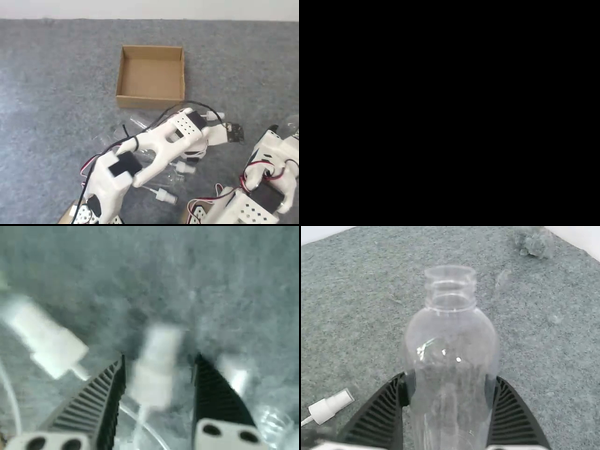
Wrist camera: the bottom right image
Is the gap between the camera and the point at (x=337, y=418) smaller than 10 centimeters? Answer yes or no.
No.
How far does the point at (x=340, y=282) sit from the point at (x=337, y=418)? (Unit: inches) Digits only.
8.7
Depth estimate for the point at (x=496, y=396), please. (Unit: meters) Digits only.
0.110
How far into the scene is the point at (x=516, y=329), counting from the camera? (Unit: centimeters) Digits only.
32.1
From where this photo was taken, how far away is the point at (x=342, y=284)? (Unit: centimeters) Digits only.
36.9
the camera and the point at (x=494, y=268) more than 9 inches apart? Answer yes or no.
Yes.
